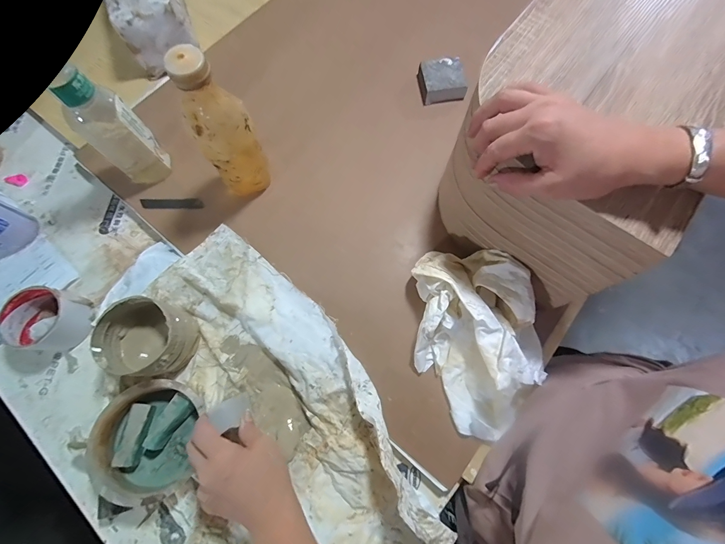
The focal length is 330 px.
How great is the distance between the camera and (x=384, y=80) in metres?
0.56

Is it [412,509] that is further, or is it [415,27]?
[415,27]

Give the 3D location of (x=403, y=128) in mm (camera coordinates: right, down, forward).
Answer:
(67, -233, 534)

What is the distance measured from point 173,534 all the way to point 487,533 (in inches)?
14.07

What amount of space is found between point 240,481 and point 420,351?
23.1 centimetres

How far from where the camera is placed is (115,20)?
507mm

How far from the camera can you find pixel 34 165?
0.55m

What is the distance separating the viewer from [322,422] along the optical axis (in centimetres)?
40.6

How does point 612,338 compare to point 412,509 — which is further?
point 612,338

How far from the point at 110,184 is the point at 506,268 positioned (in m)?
0.59

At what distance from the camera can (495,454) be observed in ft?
1.23

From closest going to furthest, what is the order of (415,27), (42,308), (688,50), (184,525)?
(688,50) < (184,525) < (42,308) < (415,27)

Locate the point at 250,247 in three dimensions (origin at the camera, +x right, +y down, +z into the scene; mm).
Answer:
(-162, -36, 473)

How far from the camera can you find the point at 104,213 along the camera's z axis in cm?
52.2

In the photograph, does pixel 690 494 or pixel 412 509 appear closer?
pixel 690 494

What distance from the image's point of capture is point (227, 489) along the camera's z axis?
31.5cm

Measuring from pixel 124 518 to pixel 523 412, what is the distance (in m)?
0.49

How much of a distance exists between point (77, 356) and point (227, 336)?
0.699 ft

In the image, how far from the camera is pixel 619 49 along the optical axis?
333mm

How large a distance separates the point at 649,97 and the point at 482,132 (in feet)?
0.58

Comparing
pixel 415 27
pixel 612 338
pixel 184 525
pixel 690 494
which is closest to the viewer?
pixel 690 494

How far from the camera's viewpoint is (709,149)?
23.2cm

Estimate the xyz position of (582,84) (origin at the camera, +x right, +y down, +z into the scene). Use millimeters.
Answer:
(214, -183, 320)
